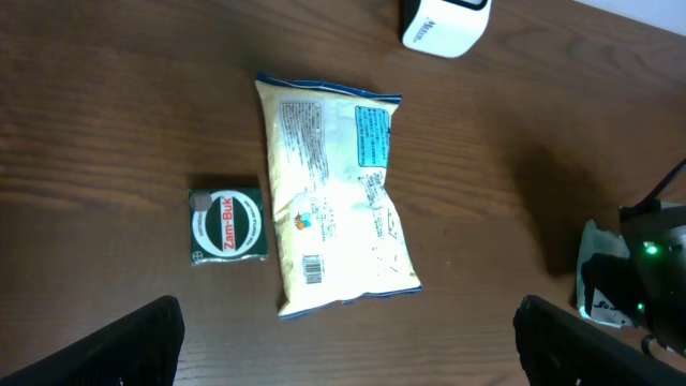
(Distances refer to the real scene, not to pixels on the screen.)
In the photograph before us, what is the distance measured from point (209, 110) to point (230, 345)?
0.21m

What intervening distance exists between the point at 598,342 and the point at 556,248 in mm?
445

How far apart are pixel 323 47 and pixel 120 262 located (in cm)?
28.6

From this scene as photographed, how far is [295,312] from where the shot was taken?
0.31 metres

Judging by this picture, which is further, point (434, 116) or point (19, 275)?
point (434, 116)

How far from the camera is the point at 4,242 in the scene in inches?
10.25

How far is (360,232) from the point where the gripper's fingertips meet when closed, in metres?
0.21

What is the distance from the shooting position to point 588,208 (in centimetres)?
48.3

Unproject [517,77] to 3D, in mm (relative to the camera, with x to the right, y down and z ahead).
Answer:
(236, -160, 477)

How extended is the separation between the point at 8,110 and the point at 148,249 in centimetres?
15.3

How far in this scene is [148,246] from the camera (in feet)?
0.96

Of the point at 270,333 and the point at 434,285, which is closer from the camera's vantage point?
the point at 270,333

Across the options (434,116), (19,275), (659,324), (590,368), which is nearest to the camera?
(590,368)

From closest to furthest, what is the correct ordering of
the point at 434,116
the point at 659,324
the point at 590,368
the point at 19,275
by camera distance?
the point at 590,368, the point at 19,275, the point at 659,324, the point at 434,116

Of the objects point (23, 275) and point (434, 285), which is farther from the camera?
point (434, 285)

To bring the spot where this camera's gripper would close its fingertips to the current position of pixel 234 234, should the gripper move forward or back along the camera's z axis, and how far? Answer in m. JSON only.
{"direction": "forward", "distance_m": 0.198}

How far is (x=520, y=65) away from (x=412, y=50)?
0.573ft

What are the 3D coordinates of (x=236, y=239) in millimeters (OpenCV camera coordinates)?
(-93, 39, 294)

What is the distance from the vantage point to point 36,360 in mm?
255

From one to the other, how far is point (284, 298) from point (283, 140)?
0.475ft

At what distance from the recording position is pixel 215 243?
28.7 centimetres

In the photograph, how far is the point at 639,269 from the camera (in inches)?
10.93

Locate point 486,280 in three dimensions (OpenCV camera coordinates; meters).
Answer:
(0.163, 0.101, 0.404)

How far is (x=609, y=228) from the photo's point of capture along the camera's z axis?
1.611ft

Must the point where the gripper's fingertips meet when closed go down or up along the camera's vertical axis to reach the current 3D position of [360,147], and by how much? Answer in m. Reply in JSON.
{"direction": "up", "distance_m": 0.073}

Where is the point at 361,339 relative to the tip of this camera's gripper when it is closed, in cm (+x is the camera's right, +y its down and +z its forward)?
(1.6, 11.0, 24.7)

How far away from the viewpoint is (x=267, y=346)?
31.1 cm
